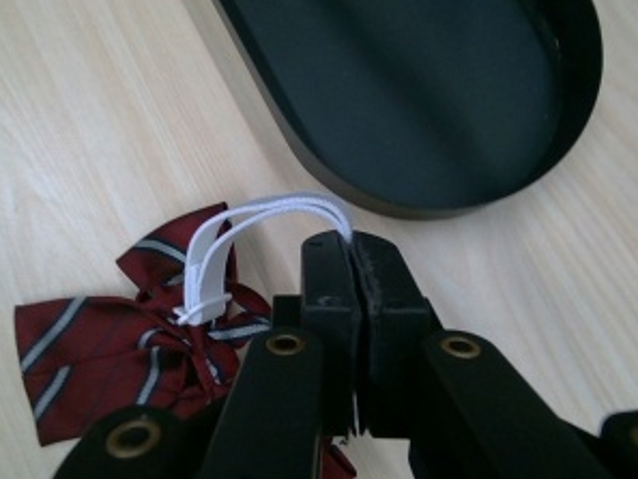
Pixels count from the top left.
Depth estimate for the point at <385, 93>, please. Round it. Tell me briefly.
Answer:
Estimated at 24 centimeters.
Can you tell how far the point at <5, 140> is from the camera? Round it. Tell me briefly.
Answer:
22 centimeters from the camera.
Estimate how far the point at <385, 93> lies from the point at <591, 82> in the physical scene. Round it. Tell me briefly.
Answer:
That's roughly 9 centimeters.
